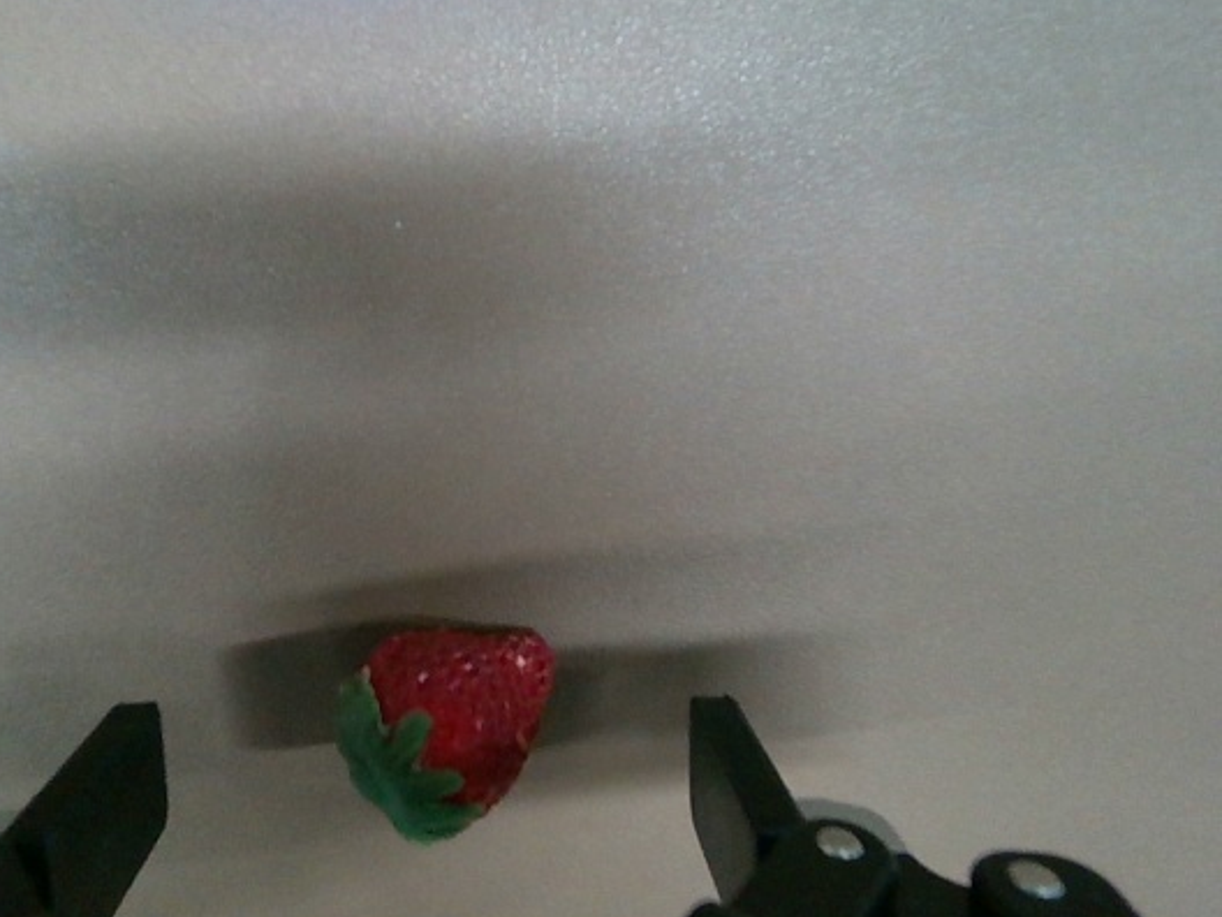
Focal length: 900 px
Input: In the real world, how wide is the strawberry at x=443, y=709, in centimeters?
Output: Approximately 3.8cm.
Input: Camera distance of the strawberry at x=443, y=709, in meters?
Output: 0.142m, roughly.
